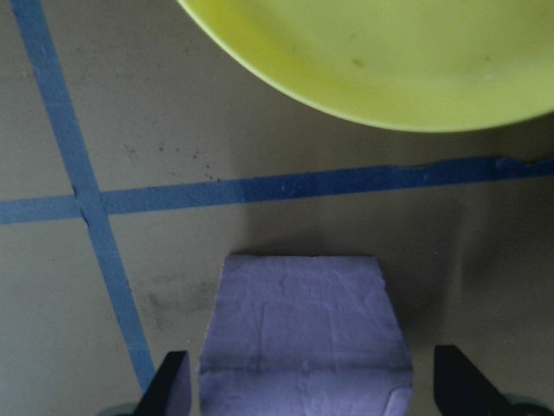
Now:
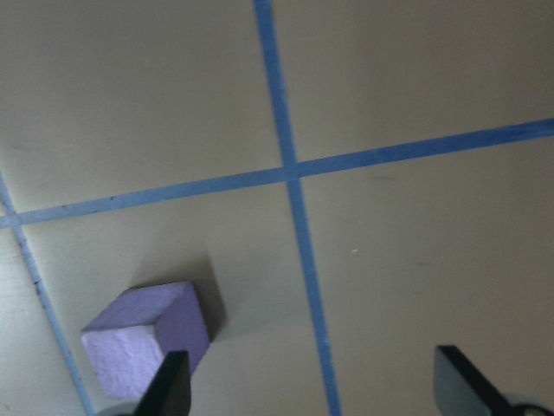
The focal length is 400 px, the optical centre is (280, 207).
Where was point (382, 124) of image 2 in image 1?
out of view
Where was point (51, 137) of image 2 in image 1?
out of view
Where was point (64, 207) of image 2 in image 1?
out of view
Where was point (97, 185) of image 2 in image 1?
out of view
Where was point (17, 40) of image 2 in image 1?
out of view
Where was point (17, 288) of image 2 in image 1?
out of view
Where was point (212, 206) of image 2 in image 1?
out of view
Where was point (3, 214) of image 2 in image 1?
out of view
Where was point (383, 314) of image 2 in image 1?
out of view
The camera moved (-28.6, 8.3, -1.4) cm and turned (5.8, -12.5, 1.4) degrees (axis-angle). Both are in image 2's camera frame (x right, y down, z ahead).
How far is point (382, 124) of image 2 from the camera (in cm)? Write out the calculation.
Same point in image 1: out of view, so can't triangulate
Depth by eye ≈ 23.9 cm
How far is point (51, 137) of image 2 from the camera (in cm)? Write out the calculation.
Same point in image 1: out of view, so can't triangulate
Depth by eye ≈ 29.1 cm
